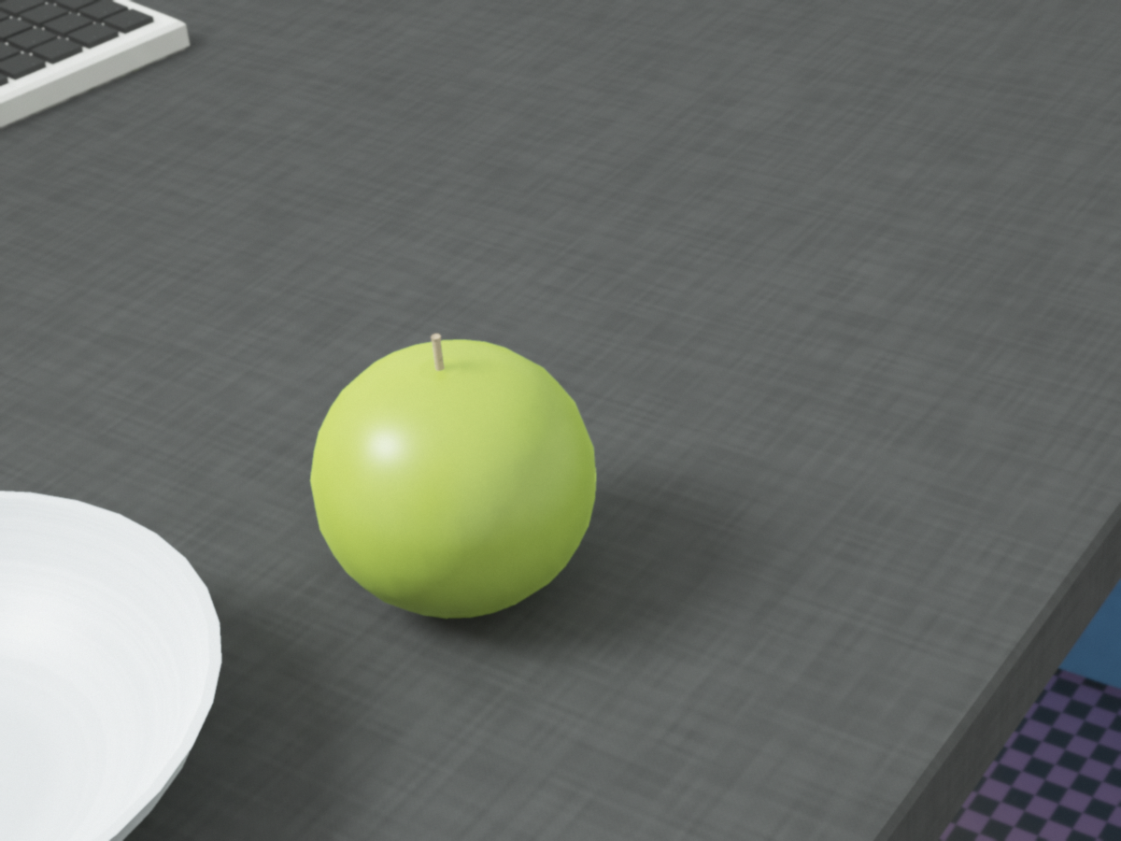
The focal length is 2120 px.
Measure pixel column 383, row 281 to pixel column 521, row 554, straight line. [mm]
220 mm
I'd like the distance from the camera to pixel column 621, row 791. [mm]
536 mm
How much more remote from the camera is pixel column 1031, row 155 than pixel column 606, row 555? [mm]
183 mm
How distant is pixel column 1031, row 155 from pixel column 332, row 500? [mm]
354 mm
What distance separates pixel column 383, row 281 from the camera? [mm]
759 mm
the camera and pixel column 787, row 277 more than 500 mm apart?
yes
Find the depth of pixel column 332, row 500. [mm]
569 mm
